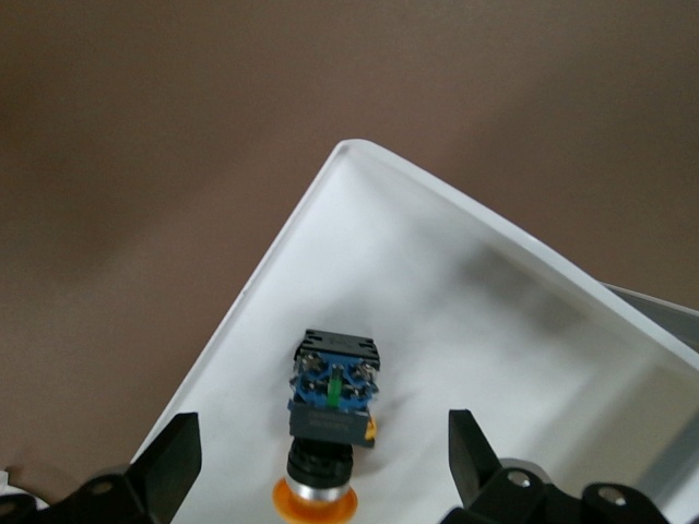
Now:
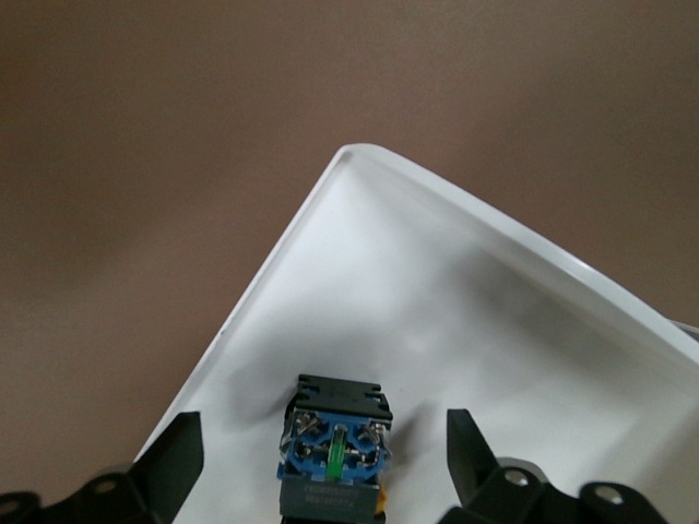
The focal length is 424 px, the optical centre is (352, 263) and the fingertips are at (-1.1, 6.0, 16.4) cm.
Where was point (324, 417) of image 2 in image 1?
[324, 357]
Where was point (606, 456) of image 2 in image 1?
[568, 404]
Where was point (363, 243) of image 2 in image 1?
[361, 227]
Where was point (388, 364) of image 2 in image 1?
[381, 323]
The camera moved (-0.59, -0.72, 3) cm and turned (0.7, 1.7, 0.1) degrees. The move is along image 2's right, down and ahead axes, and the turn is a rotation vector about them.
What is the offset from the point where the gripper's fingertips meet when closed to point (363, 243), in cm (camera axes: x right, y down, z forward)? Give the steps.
Match in image 1: (361, 227)
Lens distortion: small
Without the rotation = (361, 227) rotated by (-0.7, -1.7, -0.1) degrees = (348, 232)
Parallax in x = 348 - 363 = -15 px
Pixels from centre = 348 - 352 = -4 px
Depth = (focal length × move right - pixels from centre × move ahead) / parallax = (424 × (-0.59) - (-4) × 3) / (-15) = (-250.16 - (-12)) / (-15) = -238.16 / (-15) = 15.9 cm
Right of the camera = (x - centre x) × depth / focal length = (363 - 352) × 15.9 / 424 = 0.4 cm
Down from the camera = (y - centre y) × depth / focal length = (243 - 263) × 15.9 / 424 = -0.8 cm
Offset = (right, down, depth) - fingertips = (0.4, -0.8, 15.9) - (-1.1, 6.0, 16.4) = (1.5, -6.8, -0.5) cm
Between the fingers? no
